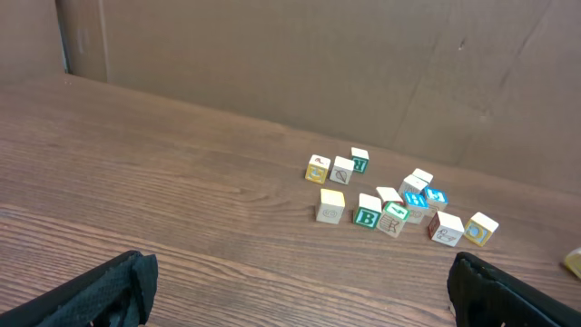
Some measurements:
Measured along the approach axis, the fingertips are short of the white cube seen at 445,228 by 23.4 cm.
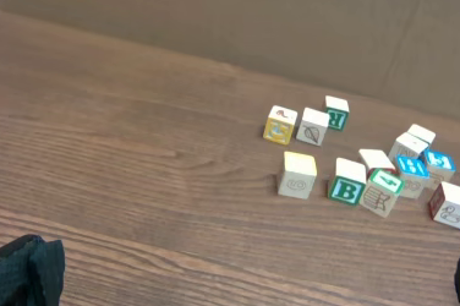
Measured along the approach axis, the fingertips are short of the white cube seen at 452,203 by 23.5 cm.
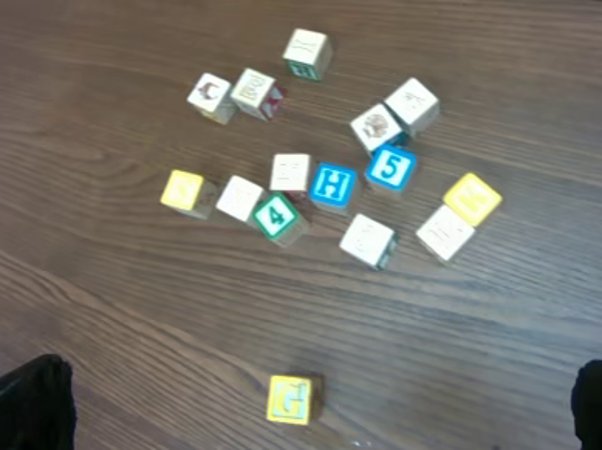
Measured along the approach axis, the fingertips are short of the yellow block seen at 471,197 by 25.4 cm.
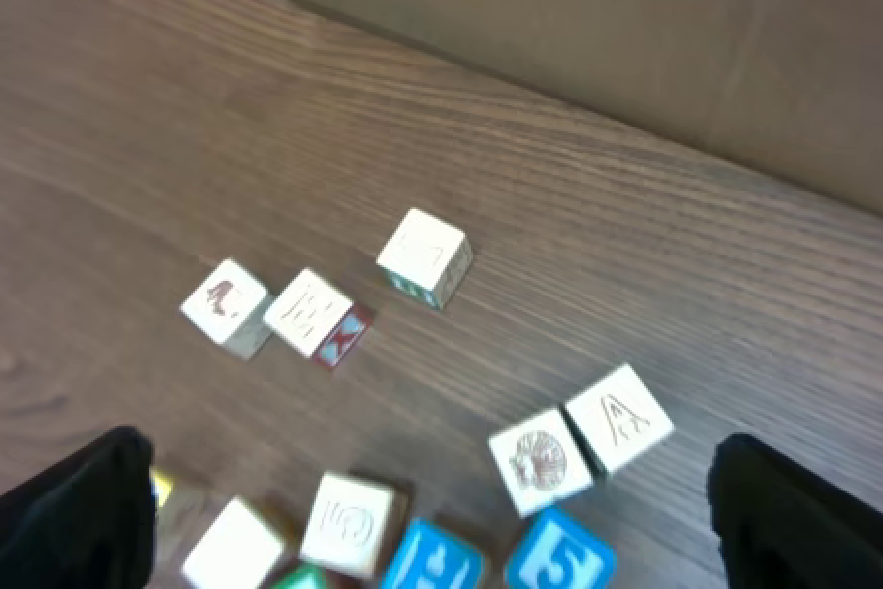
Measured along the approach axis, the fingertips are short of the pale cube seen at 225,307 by 17.8 cm.
